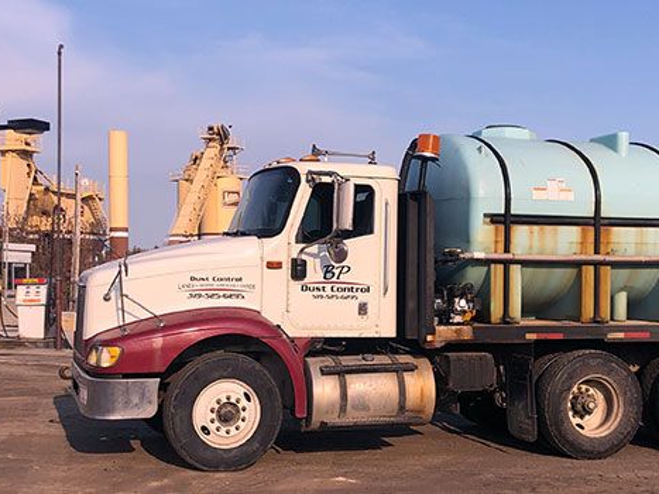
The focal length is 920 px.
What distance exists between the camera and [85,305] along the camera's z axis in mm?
8863

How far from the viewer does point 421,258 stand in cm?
926

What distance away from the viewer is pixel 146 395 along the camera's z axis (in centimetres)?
838

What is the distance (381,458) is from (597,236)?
324 cm

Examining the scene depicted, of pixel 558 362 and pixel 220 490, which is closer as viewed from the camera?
pixel 220 490

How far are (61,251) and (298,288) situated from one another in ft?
70.1

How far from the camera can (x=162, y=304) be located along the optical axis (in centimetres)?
875

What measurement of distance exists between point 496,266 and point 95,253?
3669cm

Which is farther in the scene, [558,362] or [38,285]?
[38,285]

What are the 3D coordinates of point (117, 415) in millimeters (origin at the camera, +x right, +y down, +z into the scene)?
(-1913, 1524, 8326)

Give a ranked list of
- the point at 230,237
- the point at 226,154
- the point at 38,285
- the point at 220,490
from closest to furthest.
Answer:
the point at 220,490
the point at 230,237
the point at 38,285
the point at 226,154

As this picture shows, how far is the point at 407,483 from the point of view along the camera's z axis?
823 centimetres

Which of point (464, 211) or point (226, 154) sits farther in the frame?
point (226, 154)

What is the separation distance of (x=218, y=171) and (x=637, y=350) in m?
47.2

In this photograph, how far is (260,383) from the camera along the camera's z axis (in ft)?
28.2

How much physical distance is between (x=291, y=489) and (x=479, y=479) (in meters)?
1.77

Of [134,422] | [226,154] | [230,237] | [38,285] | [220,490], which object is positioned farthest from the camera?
[226,154]

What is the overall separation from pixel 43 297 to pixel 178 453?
15.9m

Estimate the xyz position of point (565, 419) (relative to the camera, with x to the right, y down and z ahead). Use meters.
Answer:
(2.40, 1.76, 9.33)

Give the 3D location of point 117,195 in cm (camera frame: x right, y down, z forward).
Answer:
(-1612, -392, 7018)

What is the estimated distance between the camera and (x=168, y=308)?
8742mm

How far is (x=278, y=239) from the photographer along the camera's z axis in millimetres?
8985

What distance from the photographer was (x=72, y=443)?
989 centimetres
